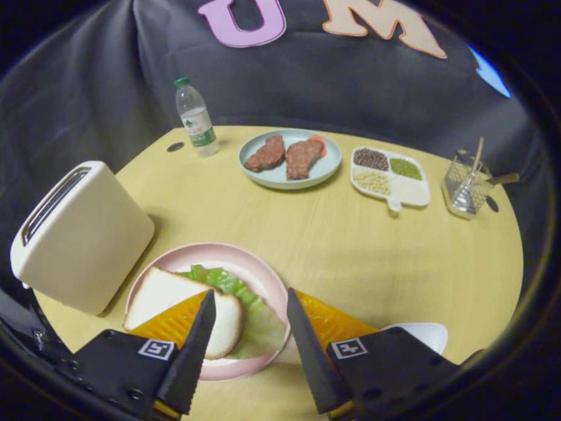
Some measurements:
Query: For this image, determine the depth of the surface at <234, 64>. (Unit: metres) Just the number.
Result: 0.488
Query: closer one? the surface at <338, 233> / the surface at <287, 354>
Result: surface at <287, 354>
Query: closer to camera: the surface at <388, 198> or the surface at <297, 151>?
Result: surface at <388, 198>
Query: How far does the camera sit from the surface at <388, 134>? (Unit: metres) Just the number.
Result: 0.531
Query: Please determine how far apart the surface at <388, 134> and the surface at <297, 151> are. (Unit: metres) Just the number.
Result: 0.348
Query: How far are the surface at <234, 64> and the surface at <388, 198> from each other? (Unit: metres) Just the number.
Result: 0.631
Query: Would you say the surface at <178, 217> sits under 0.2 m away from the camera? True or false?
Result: false
